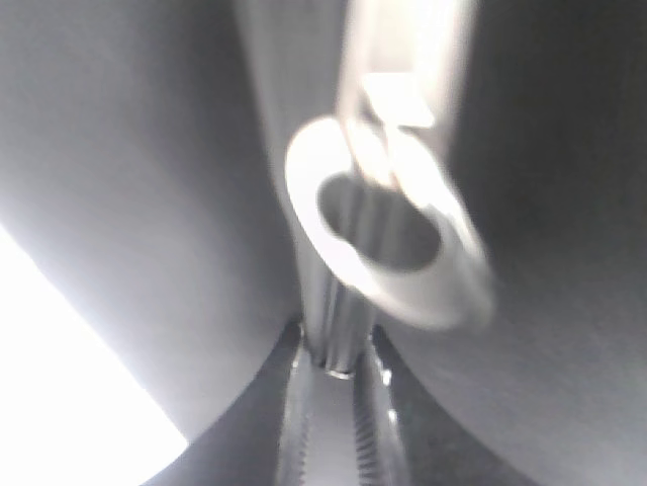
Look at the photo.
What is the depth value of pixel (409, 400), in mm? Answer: 84 millimetres
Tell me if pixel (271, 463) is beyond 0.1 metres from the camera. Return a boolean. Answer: False
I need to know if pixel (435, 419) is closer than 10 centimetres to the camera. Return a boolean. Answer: True
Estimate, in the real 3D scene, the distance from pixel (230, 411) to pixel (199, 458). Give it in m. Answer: 0.013 metres
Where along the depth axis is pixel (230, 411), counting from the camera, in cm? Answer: 8.0 centimetres
